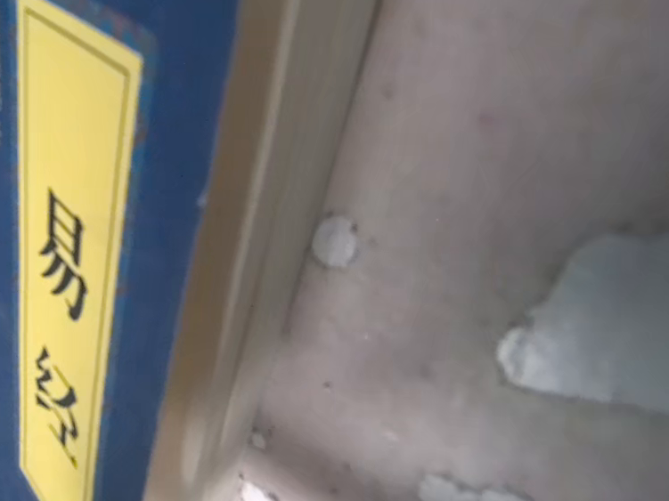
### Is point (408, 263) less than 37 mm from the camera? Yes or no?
no

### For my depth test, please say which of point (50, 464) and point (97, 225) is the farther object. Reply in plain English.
Point (50, 464) is more distant.

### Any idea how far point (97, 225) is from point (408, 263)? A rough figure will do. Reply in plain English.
Looks like 39 mm.

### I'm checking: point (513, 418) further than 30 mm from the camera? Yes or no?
yes

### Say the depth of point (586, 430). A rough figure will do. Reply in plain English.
That's 70 mm.

